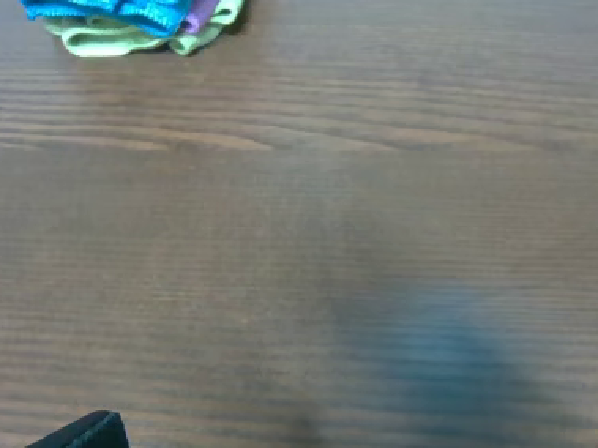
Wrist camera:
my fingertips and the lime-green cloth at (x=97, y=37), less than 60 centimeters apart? Yes
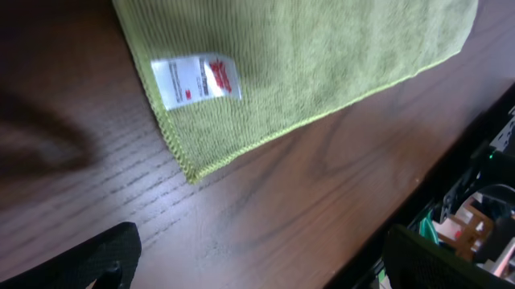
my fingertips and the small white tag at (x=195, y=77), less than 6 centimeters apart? No
